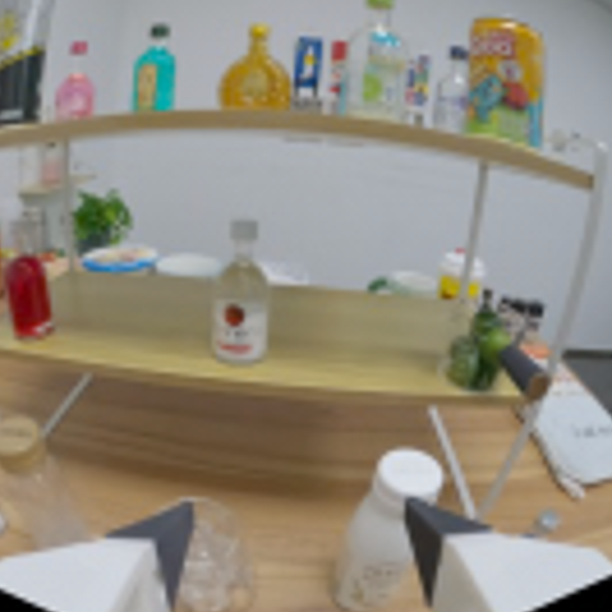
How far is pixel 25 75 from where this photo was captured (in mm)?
200

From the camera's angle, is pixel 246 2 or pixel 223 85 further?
pixel 246 2

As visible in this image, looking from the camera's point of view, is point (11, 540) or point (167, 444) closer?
point (11, 540)

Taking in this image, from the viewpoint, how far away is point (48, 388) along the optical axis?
461mm

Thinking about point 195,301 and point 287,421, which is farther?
point 287,421

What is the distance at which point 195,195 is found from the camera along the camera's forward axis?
6.597ft

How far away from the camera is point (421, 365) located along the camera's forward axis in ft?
0.994

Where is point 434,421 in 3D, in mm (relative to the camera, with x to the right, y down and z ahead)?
(167, 147, 486)

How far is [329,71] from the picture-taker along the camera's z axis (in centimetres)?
175.6

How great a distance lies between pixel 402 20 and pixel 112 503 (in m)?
2.239

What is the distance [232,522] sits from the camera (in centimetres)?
24.6

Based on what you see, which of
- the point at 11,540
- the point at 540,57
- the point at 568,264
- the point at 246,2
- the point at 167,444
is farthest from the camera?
the point at 568,264

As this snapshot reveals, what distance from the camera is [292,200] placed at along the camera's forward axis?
6.642ft

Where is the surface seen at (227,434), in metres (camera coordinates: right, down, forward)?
(-0.089, 0.147, 0.437)

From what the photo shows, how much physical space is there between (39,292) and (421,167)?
1994 millimetres

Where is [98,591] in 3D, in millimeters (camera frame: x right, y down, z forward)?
(-42, 59, 59)

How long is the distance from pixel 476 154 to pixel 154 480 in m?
0.392

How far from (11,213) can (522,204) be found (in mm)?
2314

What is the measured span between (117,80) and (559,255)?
9.014 feet

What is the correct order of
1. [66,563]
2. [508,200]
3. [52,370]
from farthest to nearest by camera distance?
[508,200]
[52,370]
[66,563]

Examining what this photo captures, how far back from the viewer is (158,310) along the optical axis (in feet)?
1.167

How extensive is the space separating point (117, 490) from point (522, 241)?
2345 millimetres

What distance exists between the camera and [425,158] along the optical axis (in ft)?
6.327
